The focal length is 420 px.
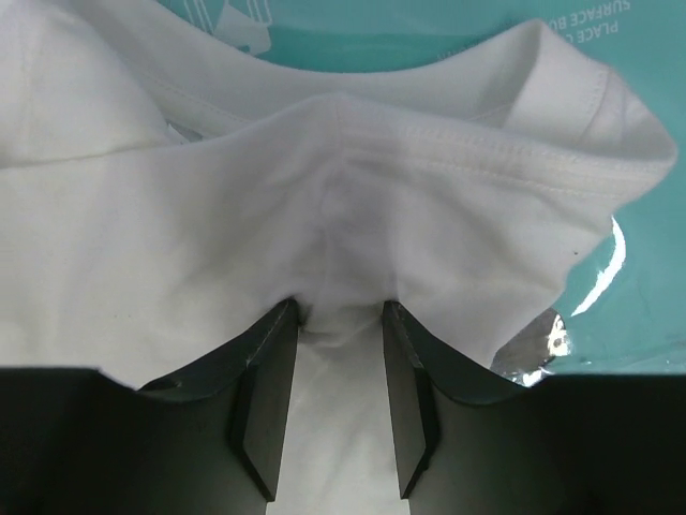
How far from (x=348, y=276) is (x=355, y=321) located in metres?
0.018

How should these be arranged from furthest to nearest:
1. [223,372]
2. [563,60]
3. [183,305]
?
[183,305] → [563,60] → [223,372]

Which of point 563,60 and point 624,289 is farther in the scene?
point 624,289

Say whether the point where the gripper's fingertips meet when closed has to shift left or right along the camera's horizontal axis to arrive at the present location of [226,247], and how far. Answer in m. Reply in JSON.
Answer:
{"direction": "left", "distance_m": 0.036}

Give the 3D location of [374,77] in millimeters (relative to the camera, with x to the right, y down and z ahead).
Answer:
(9, -54, 126)

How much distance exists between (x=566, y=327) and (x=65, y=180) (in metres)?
0.181

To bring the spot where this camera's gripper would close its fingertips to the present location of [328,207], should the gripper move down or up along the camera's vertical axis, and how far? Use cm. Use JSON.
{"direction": "up", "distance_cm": 3.3}

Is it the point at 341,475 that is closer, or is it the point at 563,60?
the point at 563,60

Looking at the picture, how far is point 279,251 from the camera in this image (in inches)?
5.41

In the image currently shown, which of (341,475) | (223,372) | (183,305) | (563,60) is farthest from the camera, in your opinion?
(341,475)

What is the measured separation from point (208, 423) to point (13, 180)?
0.415 feet

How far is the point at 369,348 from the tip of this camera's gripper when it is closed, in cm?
1.9

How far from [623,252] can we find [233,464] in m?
0.143

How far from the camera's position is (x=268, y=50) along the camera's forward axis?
0.412ft

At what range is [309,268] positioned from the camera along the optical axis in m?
0.138

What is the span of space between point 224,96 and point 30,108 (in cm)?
5.8

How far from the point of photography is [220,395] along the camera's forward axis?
0.062 metres

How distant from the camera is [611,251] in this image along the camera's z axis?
0.145m

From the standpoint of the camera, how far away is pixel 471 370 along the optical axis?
83mm

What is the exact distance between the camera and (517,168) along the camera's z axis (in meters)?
0.125

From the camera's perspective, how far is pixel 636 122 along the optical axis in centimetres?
12.5

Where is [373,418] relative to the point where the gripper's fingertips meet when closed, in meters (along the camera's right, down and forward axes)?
(0.014, 0.043, 0.010)

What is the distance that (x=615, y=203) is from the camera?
0.424ft

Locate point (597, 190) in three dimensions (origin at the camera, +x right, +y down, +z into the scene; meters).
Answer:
(0.077, -0.020, 0.127)

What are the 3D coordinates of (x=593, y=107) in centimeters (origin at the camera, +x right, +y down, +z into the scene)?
(7.4, -4.4, 12.4)

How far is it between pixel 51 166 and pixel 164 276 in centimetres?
4.9

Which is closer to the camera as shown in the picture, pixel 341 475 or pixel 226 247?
pixel 226 247
